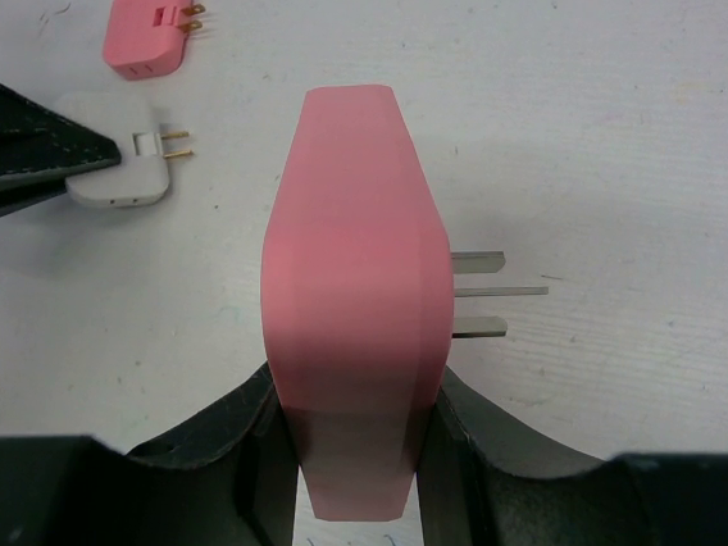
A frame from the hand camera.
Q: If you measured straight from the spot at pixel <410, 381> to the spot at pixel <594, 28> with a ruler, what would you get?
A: The real-world distance between the spot at pixel <410, 381> and the spot at pixel <594, 28> is approximately 24.7 centimetres.
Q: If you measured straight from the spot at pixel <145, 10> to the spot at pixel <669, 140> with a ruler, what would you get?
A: The real-world distance between the spot at pixel <145, 10> and the spot at pixel <669, 140> is approximately 32.6 centimetres.
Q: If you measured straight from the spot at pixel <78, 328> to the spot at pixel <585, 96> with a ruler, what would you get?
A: The real-world distance between the spot at pixel <78, 328> and the spot at pixel <585, 96> is approximately 31.4 centimetres.
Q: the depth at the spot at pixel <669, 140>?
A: The spot at pixel <669, 140> is at a depth of 23.2 centimetres.
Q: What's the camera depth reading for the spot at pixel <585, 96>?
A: Looking through the camera, the spot at pixel <585, 96> is about 25.0 centimetres away.
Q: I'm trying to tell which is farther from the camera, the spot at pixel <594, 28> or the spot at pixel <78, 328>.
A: Out of the spot at pixel <594, 28> and the spot at pixel <78, 328>, the one further from the camera is the spot at pixel <78, 328>.
